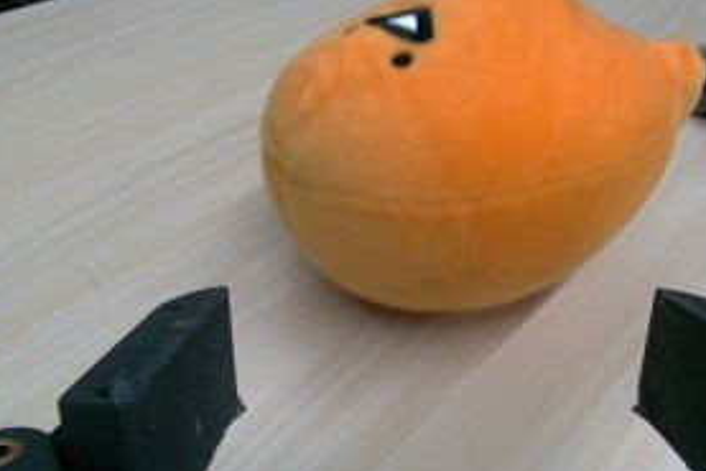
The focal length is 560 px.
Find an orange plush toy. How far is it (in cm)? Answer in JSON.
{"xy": [475, 118], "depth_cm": 14.4}
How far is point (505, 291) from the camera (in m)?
0.179
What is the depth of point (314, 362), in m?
0.201
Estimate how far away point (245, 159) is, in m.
0.280
